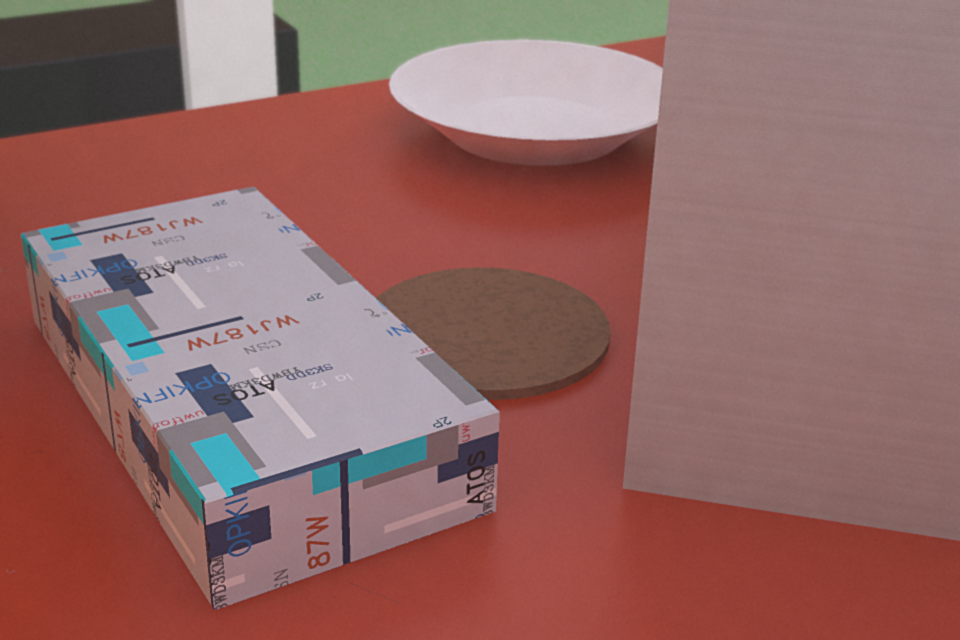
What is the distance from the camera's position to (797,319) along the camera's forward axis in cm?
37.5

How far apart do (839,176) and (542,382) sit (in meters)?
0.144

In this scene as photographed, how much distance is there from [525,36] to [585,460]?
10.595 feet

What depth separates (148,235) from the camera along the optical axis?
0.478 metres

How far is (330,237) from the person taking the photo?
0.565 metres

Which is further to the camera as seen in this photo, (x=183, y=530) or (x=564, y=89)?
(x=564, y=89)

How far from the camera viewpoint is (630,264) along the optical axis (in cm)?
55.0

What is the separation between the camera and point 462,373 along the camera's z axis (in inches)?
18.30

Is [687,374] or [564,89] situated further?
[564,89]

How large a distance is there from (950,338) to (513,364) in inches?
6.17

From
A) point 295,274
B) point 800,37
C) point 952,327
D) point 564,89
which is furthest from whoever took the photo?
point 564,89

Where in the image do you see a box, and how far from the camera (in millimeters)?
(258,391), 390 millimeters

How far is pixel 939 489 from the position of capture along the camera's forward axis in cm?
39.1

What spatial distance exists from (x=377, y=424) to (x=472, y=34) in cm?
327.9

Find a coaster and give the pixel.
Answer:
(504, 328)

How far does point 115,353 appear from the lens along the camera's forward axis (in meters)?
0.407

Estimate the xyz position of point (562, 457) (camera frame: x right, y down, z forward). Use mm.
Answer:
(26, 44, 429)

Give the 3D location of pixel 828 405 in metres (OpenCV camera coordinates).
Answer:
(0.100, 0.025, 0.386)

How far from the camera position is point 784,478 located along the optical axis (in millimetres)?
401
